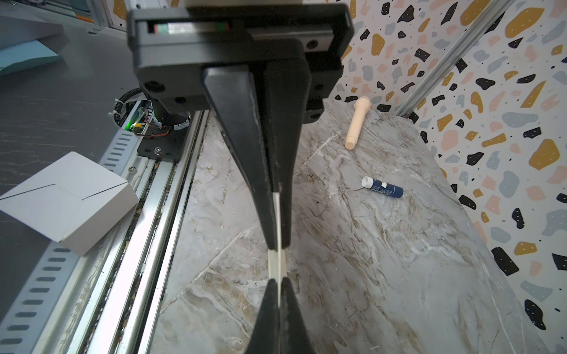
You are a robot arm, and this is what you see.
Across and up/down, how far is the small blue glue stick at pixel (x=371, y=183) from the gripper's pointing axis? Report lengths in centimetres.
Right 22.0 centimetres; down 14.0 centimetres
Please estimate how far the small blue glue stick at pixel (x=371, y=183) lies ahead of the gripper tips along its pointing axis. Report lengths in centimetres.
34.4 centimetres
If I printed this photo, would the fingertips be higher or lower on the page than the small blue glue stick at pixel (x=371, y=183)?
Lower
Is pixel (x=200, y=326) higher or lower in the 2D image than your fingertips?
Lower
